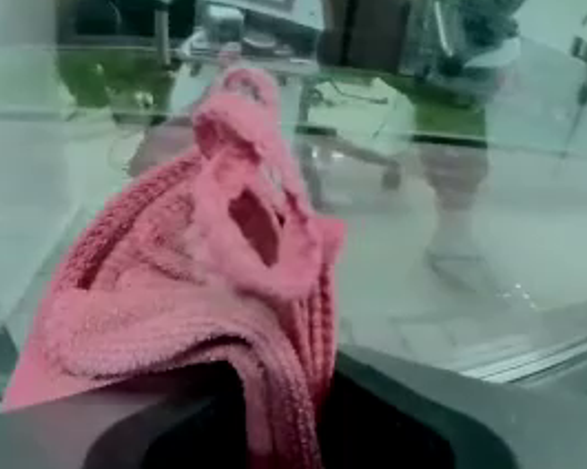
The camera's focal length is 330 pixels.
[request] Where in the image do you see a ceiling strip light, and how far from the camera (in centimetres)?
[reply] No ceiling strip light in view, so I can't say.
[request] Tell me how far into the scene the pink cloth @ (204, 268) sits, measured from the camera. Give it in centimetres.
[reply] 8.9 cm
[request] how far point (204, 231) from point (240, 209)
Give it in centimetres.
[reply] 1.2 cm
